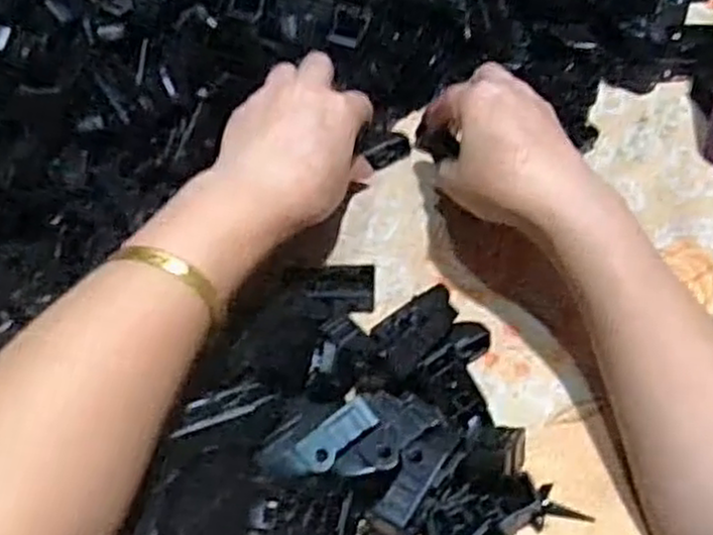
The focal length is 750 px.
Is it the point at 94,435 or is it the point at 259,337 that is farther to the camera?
the point at 259,337

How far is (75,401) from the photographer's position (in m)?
0.293

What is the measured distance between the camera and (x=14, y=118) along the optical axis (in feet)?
1.573

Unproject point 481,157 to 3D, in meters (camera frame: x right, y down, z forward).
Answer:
(0.062, -0.053, 0.361)

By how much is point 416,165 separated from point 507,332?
0.139 m

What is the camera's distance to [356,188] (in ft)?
1.585

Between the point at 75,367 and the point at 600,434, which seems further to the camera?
the point at 600,434

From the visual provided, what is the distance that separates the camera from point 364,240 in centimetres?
45.8

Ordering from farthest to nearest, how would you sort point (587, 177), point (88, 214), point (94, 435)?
point (88, 214), point (587, 177), point (94, 435)

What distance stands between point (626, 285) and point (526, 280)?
3.86 inches

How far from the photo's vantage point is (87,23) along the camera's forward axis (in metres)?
0.489

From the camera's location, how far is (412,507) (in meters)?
0.305

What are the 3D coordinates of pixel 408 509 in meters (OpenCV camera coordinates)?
(0.023, 0.097, 0.305)

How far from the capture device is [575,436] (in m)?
0.357

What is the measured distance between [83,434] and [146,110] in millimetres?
240

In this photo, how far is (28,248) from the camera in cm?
46.1

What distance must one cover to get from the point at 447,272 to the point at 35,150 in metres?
0.244

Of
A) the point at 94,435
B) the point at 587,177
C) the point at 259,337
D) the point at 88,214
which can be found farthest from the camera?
the point at 88,214

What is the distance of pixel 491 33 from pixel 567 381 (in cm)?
25.2

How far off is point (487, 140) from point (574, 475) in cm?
16.6

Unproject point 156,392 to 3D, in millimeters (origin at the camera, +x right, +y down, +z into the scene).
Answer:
(-74, 48, 314)

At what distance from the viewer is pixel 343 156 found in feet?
1.317

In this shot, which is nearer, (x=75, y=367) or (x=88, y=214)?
(x=75, y=367)
